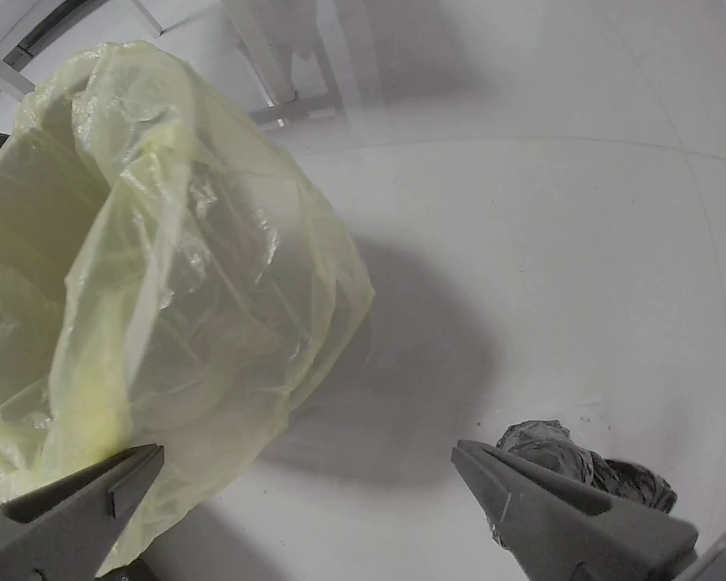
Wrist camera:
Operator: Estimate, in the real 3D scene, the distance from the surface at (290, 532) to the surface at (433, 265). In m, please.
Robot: 0.306 m
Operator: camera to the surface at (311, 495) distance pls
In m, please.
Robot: 0.271 m
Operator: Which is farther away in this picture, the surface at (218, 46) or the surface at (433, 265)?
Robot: The surface at (218, 46)
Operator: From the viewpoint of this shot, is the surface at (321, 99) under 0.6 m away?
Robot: Yes
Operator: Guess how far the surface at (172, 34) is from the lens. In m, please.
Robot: 0.483 m
